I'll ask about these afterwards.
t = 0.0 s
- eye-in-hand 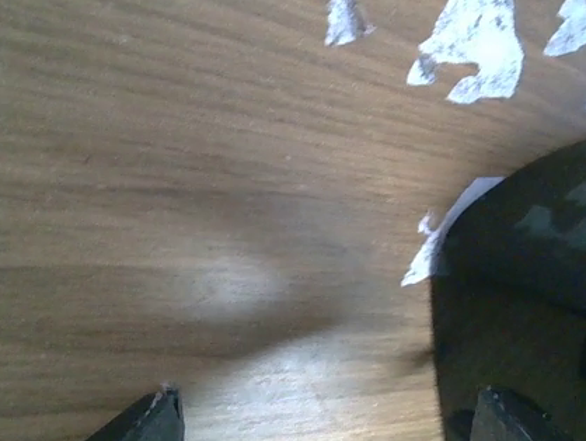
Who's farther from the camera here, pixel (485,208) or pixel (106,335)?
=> Pixel (485,208)
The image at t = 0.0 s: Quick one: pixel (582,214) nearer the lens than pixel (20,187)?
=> No
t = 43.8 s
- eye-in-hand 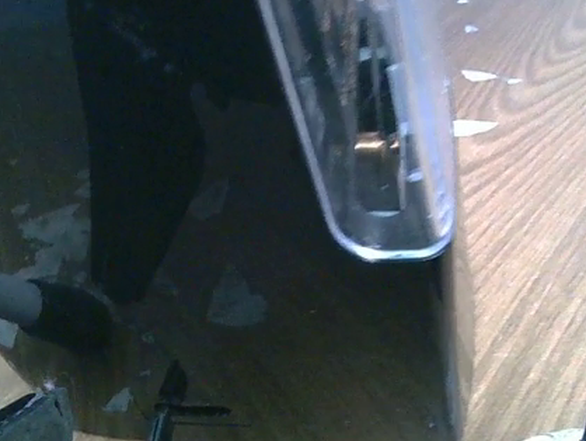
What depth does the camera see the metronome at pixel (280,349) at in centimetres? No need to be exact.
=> 10cm
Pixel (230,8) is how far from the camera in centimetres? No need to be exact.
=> 6cm
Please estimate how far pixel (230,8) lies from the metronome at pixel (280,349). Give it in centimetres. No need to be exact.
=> 6cm
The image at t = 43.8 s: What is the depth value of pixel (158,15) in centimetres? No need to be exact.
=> 6cm
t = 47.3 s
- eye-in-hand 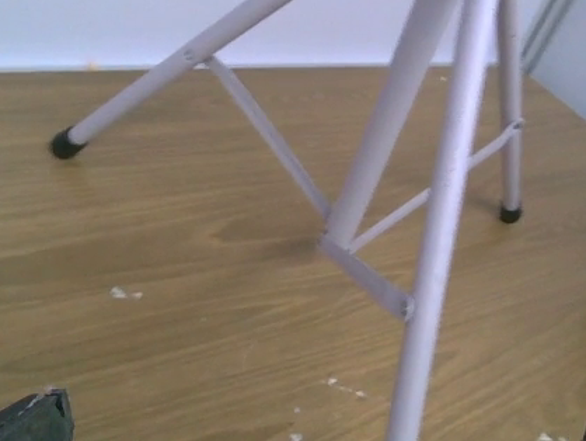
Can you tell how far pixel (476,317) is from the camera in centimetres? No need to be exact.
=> 40cm
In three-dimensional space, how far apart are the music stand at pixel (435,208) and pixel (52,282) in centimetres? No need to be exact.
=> 24cm
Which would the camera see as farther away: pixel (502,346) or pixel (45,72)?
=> Pixel (45,72)
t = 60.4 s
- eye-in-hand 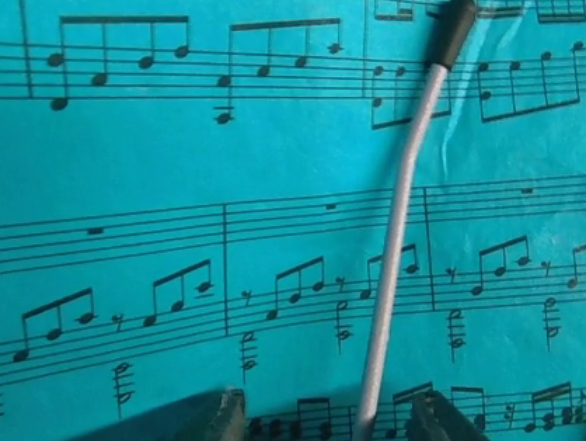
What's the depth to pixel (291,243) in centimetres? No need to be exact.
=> 9cm
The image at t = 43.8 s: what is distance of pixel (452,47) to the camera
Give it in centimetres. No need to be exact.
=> 23cm
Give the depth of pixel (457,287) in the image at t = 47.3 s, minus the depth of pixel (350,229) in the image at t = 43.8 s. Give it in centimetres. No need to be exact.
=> 34cm
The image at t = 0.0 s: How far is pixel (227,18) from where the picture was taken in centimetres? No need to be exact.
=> 9cm
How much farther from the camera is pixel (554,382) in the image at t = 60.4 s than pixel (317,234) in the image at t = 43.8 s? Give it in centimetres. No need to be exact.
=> 2cm
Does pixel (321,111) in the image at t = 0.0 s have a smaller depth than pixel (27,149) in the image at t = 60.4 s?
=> No
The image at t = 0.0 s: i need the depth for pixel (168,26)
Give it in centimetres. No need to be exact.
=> 8cm
